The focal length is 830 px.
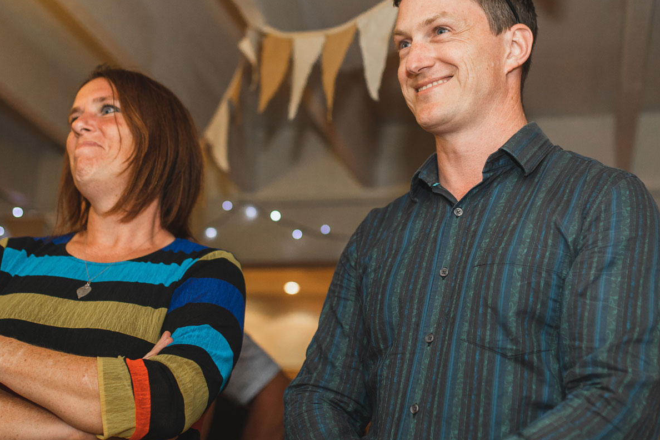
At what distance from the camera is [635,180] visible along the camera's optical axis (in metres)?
1.20

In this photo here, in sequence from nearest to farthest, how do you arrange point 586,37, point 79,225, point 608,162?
point 79,225 → point 586,37 → point 608,162

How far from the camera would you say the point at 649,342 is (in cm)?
104

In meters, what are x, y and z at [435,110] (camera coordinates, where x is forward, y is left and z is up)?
(1.35, -0.17, 0.18)

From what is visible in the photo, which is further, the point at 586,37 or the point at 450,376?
the point at 586,37

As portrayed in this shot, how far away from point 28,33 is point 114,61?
648 millimetres

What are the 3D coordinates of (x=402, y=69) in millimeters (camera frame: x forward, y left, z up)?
(1435, -127, 264)

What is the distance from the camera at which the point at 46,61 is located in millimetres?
4552

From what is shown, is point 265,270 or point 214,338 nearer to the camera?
point 214,338

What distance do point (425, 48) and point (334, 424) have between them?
2.08 ft

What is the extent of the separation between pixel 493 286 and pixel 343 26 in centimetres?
207

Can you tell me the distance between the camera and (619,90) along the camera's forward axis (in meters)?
3.88

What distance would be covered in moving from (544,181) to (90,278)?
81cm

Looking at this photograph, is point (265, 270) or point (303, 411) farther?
point (265, 270)

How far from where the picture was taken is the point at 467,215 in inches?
51.1

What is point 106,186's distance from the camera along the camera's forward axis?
1.61m

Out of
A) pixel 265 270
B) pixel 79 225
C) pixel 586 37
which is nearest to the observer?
pixel 79 225

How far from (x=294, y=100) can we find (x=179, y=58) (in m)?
1.34

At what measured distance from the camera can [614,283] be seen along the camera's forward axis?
42.3 inches

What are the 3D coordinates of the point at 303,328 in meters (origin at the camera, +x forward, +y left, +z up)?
(7.24, 0.23, -0.94)

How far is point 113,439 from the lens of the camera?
127cm

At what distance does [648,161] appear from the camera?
4.76m

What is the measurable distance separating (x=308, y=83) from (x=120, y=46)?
2.95ft
